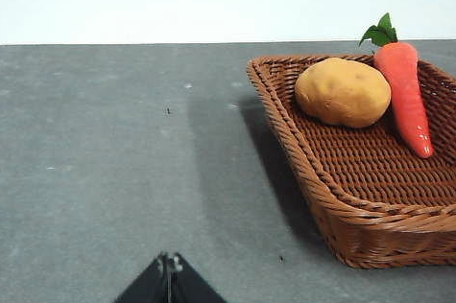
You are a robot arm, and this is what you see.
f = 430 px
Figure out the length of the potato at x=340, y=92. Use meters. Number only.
0.087
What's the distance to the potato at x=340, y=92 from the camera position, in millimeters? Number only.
406
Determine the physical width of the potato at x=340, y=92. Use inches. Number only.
2.4
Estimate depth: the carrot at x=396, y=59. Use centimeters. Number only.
43.9
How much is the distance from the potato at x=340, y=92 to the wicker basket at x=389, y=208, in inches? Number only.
7.7
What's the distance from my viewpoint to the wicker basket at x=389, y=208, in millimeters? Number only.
240
